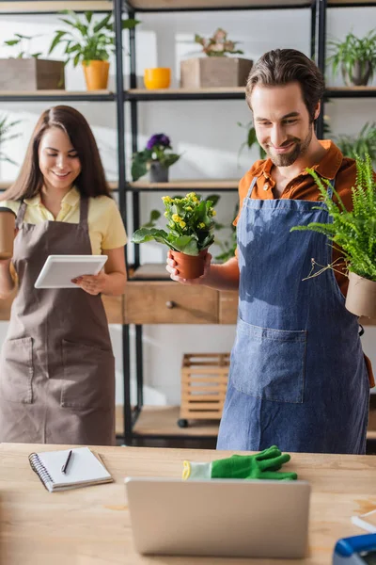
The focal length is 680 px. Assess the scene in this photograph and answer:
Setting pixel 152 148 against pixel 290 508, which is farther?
pixel 152 148

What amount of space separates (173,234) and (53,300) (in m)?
0.78

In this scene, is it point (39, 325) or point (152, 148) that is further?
point (152, 148)

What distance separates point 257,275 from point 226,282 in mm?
197

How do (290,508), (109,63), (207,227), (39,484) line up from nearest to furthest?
(290,508) < (39,484) < (207,227) < (109,63)

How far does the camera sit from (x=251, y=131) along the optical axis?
133 inches

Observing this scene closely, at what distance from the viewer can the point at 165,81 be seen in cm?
335

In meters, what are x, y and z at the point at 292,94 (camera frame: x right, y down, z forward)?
(0.27, -0.49, 1.77)

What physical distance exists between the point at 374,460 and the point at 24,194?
5.10 ft

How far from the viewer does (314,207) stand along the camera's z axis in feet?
5.82

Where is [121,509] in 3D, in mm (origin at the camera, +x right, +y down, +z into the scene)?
(-122, 419, 1257)

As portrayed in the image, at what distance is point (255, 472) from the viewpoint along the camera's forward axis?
4.38 ft

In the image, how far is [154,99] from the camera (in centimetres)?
333

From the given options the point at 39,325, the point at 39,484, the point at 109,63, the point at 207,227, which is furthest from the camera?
the point at 109,63

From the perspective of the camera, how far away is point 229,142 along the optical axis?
3.68 metres

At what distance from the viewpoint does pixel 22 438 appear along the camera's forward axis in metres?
2.39

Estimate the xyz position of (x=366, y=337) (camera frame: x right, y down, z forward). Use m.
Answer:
(0.98, 0.30, 3.75)

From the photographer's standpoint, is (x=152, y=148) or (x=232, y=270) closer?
(x=232, y=270)

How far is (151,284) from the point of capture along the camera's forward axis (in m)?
3.29

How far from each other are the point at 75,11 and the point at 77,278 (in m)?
1.91

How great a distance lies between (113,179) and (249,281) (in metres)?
2.04

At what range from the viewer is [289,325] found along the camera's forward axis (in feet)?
5.98

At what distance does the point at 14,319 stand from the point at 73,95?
137 centimetres
